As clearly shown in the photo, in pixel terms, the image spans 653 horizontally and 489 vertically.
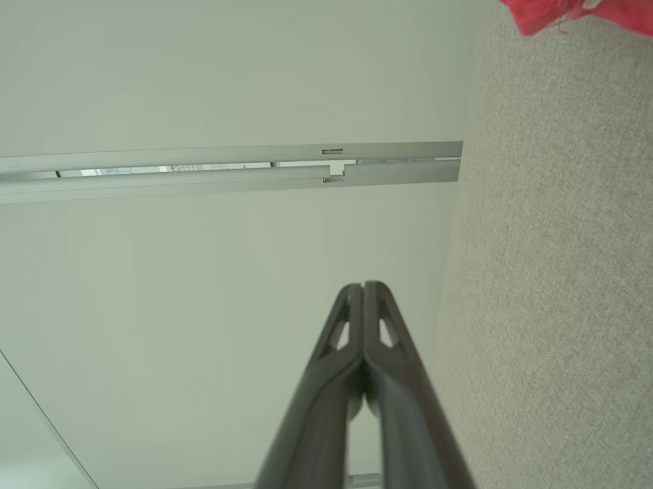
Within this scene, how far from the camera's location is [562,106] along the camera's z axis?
0.21 m

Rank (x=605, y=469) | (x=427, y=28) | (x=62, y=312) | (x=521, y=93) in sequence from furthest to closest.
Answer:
(x=62, y=312) > (x=427, y=28) > (x=521, y=93) > (x=605, y=469)

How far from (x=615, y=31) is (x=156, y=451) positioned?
1198 mm

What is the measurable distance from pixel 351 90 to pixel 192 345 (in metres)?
0.59

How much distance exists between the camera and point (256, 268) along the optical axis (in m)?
0.78

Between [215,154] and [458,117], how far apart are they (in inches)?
15.34

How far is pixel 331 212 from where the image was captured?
28.61 inches

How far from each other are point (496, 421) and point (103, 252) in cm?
69.5

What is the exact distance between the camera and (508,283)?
270 millimetres

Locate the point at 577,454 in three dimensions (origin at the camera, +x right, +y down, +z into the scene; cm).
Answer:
(12.8, 10.8, 19.9)

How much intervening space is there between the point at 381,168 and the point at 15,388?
0.90 m

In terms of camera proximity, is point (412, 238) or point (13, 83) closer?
point (13, 83)

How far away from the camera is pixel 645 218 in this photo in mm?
154

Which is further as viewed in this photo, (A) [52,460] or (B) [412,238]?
(A) [52,460]

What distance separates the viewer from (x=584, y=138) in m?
0.19

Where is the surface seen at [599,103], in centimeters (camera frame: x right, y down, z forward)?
(12.2, -6.3, 18.0)

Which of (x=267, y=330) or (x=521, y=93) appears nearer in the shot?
(x=521, y=93)

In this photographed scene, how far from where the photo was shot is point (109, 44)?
57.8 centimetres

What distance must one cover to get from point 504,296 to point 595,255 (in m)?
0.10

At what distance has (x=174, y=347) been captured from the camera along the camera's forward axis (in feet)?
2.85

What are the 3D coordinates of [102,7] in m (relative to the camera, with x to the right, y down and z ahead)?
(-0.288, -0.307, 0.554)

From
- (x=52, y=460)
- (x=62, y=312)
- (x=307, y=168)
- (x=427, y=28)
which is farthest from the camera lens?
(x=52, y=460)

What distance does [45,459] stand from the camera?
40.75 inches
